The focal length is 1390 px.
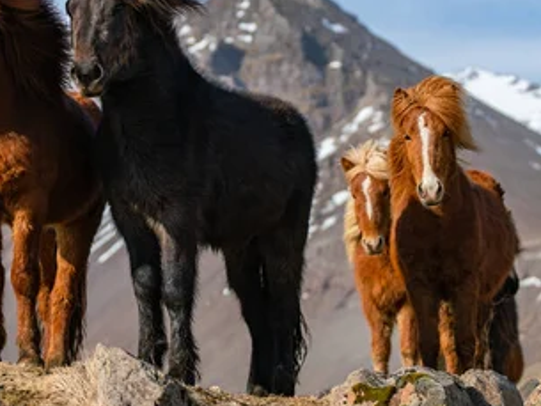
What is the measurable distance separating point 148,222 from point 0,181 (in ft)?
4.85

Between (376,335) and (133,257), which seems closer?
(133,257)

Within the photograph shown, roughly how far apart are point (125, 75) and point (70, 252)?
2.01m

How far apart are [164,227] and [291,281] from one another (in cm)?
278

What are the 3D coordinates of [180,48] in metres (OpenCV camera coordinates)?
(-0.95, -1.62, 14.54)

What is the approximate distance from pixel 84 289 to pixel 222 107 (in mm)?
2397

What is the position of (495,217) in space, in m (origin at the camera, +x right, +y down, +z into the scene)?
(2.93, 0.18, 18.33)

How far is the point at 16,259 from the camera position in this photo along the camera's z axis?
13193mm

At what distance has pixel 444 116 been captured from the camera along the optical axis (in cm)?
1610

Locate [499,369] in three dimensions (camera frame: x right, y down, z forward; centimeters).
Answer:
(352, 256, 2178)

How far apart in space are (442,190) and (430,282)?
1349mm

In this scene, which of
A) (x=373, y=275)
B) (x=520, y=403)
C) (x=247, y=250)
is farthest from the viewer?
(x=373, y=275)

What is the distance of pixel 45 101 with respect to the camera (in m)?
14.1

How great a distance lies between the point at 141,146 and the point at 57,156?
0.87m

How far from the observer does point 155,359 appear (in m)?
13.8

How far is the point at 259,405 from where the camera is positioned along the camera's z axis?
42.7 feet

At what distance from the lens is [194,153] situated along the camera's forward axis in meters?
13.8

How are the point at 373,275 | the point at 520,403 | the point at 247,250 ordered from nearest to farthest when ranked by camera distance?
the point at 520,403 < the point at 247,250 < the point at 373,275

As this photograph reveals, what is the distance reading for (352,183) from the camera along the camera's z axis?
63.6 feet

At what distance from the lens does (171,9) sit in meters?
14.0

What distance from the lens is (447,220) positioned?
52.7 feet

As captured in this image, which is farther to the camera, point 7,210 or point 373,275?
point 373,275
